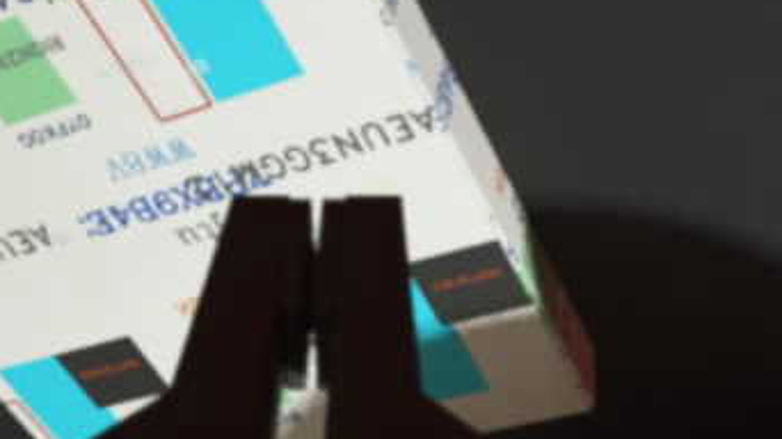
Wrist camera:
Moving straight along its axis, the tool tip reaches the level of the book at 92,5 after 9.0 cm.
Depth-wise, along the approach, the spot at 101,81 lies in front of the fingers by 8.9 cm.
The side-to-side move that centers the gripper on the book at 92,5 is 4.9 cm left.
